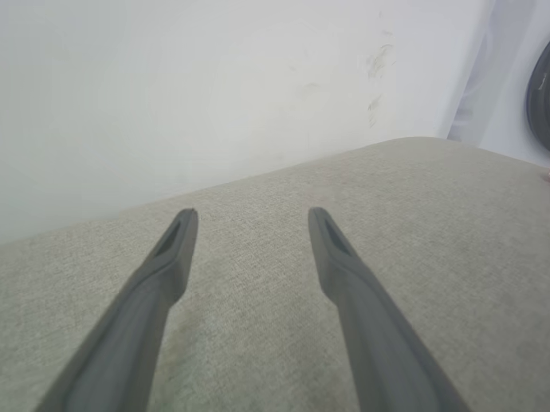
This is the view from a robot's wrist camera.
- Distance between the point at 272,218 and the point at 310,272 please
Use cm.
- 6.6 centimetres
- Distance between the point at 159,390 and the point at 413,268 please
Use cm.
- 15.9 centimetres
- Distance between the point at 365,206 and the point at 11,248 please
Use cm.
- 28.3 centimetres
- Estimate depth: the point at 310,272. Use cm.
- 17.7 centimetres
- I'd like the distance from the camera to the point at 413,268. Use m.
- 0.186 metres
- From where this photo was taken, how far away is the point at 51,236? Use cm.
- 20.9 centimetres
